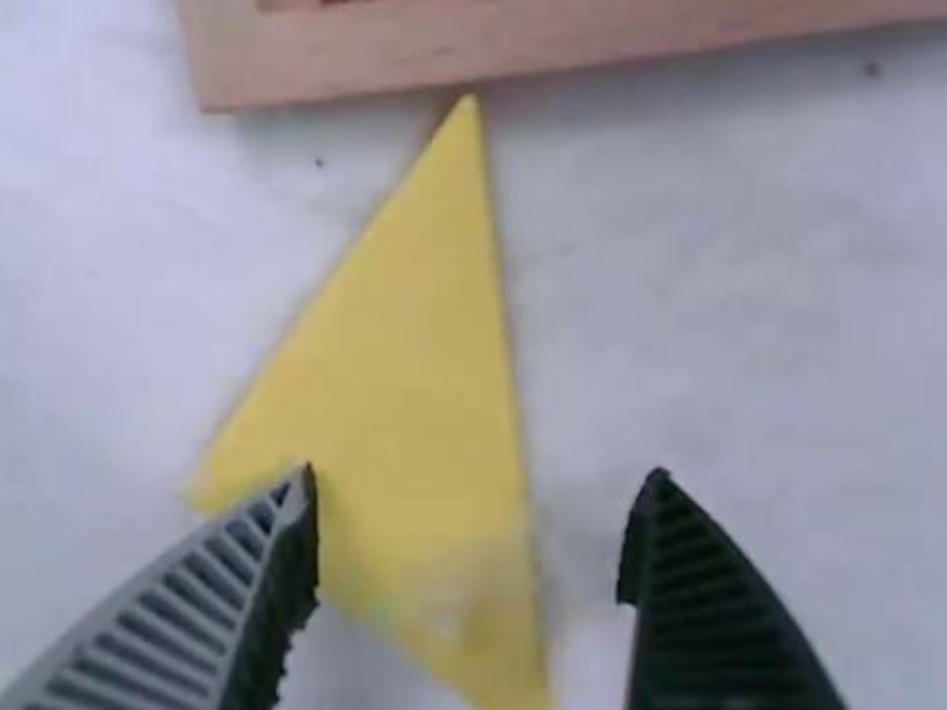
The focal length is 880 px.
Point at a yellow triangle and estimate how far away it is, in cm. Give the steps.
Position in the image: (384, 392)
Edges: (204, 462), (515, 423)
Size in the image = √((515 - 204)² + (462 - 423)²) = 313 px
True size ≈ 4.9 cm
Distance from the camera = focal length × true size / size in the image = 880 × 4.9 / 313 = 13.8 cm
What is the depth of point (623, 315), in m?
0.13
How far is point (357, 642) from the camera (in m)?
0.15
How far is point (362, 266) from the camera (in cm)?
12.7
